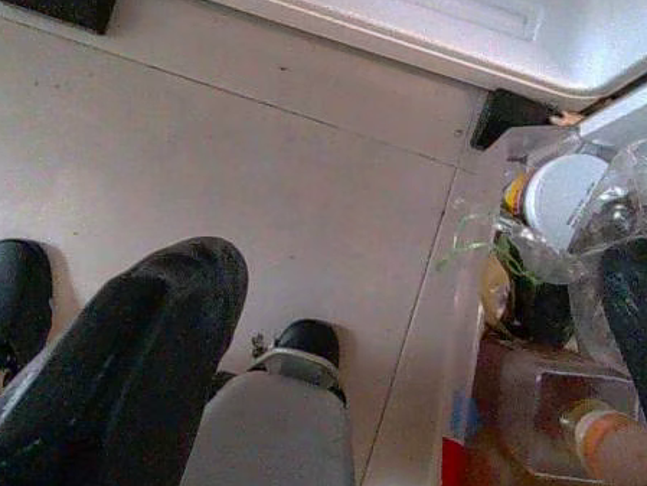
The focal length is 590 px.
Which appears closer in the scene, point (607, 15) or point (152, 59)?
point (607, 15)

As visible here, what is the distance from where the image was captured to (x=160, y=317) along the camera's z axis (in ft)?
0.240

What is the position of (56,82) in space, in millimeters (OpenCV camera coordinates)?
(-281, -171, 639)

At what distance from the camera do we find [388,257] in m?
0.631

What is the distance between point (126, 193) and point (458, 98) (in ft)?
1.216

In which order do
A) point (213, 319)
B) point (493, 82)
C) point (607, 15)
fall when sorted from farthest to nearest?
point (493, 82) > point (607, 15) > point (213, 319)

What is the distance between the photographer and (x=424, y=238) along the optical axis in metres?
0.629

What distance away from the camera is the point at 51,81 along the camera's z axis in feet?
2.096

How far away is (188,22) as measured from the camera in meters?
0.630

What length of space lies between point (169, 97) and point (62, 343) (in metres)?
0.603

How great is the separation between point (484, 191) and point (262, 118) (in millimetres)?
251

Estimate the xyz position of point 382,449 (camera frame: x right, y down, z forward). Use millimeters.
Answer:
(65, 219, 634)

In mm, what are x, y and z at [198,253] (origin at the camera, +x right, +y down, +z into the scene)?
(-19, 1, 92)

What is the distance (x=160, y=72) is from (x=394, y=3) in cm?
26.4

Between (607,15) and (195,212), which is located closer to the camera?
(607,15)

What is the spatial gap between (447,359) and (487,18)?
1.156 feet

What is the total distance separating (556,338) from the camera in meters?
0.434

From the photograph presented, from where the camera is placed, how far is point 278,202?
2.076ft

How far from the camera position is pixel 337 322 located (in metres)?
0.634

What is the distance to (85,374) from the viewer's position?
0.213ft

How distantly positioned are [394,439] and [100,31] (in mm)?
534

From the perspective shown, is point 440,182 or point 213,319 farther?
point 440,182

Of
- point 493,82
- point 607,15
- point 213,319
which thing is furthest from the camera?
point 493,82
